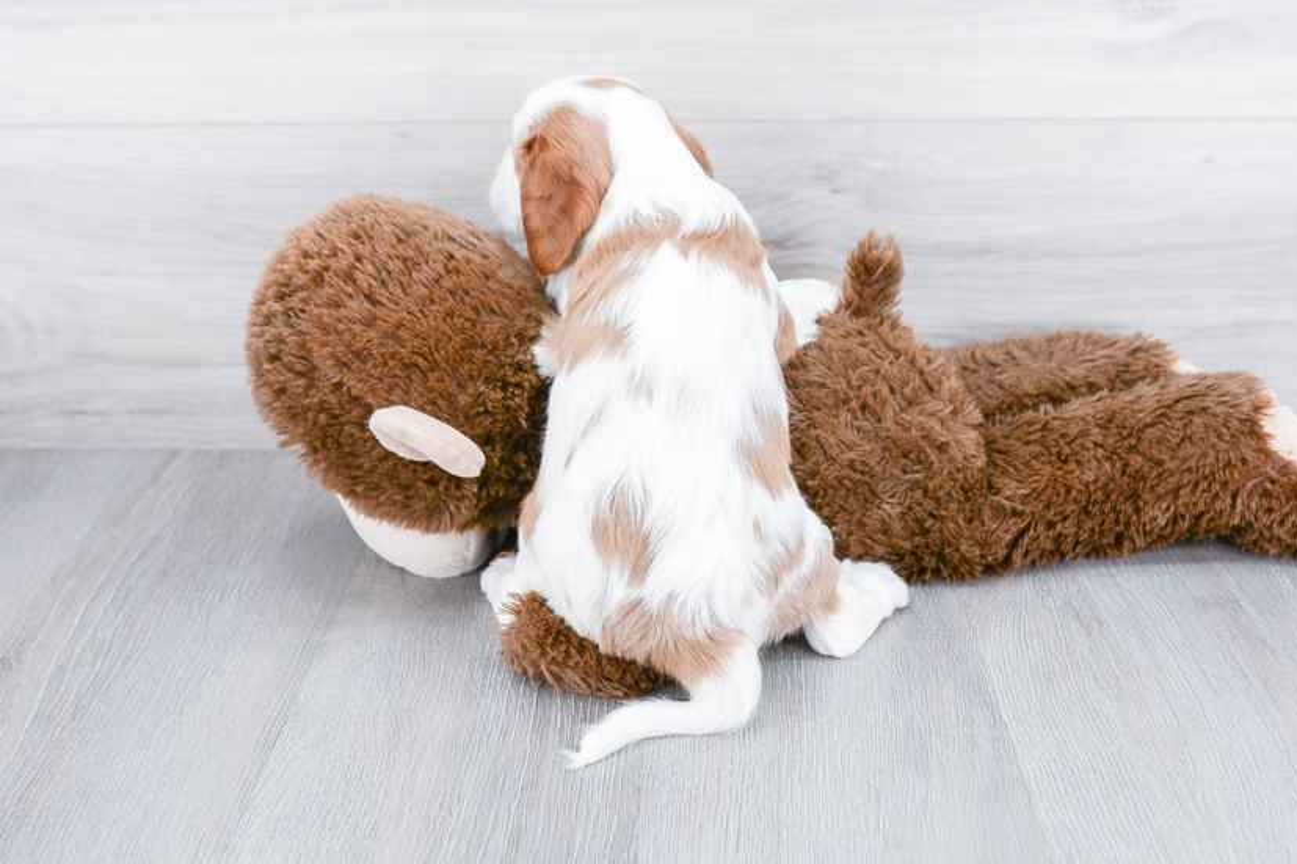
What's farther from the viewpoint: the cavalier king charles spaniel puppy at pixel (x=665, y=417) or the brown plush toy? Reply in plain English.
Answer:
The brown plush toy is further away.
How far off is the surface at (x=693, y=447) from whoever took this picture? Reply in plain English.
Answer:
The surface at (x=693, y=447) sits about 55.7 centimetres away.
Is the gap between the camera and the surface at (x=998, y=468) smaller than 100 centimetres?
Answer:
yes
